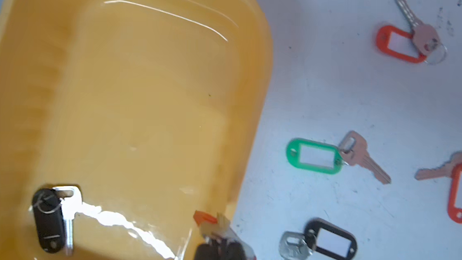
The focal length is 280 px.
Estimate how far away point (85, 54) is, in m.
0.228
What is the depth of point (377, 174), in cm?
23.4
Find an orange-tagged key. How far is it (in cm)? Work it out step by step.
Location: (393, 41)
Edges: (376, 35), (418, 50)
Apparent size = sqrt((418 - 376)^2 + (50 - 35)^2) = 45 px
Real size: about 3.9 cm
Distance from the camera = focal length * real size / apparent size = 280 * 3.9 / 45 = 24.3 cm
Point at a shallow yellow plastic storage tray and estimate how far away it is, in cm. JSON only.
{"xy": [119, 102], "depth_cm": 22.7}
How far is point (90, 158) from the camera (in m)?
0.226
